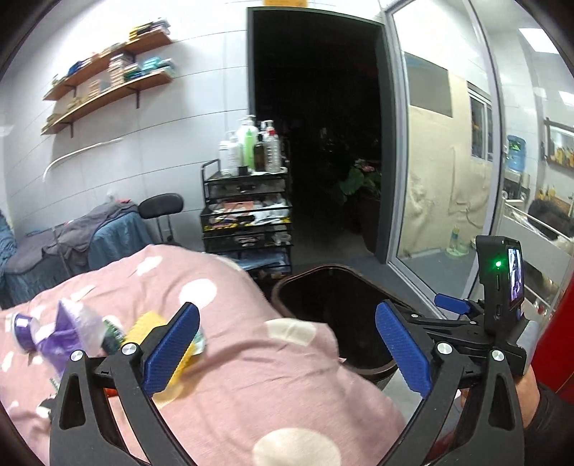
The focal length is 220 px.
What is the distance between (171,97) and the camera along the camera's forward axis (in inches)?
39.44

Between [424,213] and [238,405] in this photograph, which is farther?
[424,213]

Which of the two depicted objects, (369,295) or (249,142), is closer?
(369,295)

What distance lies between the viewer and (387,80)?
113.6cm

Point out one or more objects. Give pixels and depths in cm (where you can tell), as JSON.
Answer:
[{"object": "green-white wrapper", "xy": [113, 337], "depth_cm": 20.9}, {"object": "black mesh cart", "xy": [248, 219]}, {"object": "glass partition", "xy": [448, 161]}, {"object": "pink dotted cover", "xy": [230, 344], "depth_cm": 22.3}, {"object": "dark doorway", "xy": [323, 143]}]

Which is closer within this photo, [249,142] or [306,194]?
[249,142]

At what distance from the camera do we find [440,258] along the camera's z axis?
5.274 feet

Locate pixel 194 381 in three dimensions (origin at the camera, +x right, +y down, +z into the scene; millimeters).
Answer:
(-105, 160, 196)

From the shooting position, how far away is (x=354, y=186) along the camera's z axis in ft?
6.586

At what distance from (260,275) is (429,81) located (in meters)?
1.870

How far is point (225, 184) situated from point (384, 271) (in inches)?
53.39

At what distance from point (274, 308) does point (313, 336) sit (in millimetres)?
149

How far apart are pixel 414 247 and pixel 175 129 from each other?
1.976m

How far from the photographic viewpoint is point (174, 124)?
3.544ft

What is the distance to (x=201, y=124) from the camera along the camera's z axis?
1.113m

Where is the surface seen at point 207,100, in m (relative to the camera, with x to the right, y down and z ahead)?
(-0.482, -0.834, 1.059)

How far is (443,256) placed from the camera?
1.639 metres

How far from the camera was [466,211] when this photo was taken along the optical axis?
5.331 feet
